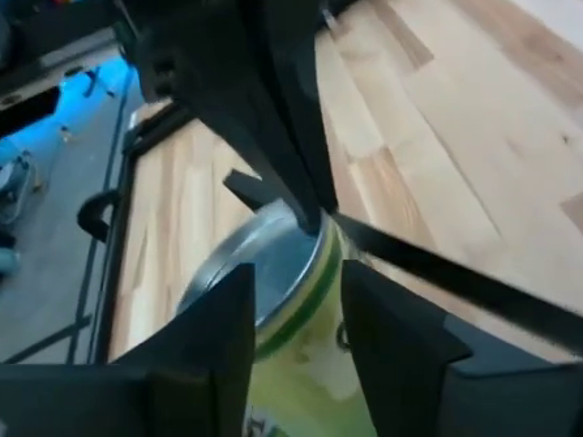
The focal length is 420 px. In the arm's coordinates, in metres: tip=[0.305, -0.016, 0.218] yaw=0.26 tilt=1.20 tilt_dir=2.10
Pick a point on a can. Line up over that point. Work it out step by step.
Can: at (305, 389)
Going straight down, the gripper lands at: (320, 303)
Error right in the image ≈ -0.016 m
Error up in the image ≈ -0.014 m
Image right, in the arm's axes = (cos(yaw), sin(yaw)) = (cos(0.26), sin(0.26)) = (0.966, 0.257)
Image up, in the arm's axes = (-sin(yaw), cos(yaw)) = (-0.257, 0.966)
Move = error right × image right + error up × image up = -0.016 × (0.966, 0.257) + (-0.014) × (-0.257, 0.966) = (-0.012, -0.018) m
New position = tip + move = (0.305, -0.016) + (-0.012, -0.018) = (0.293, -0.034) m
Length of the move = √((-0.012)² + (-0.018)²) = 0.022 m
Lined up before the move (within 0.02 m)? 0.022 ≥ 0.02, so no
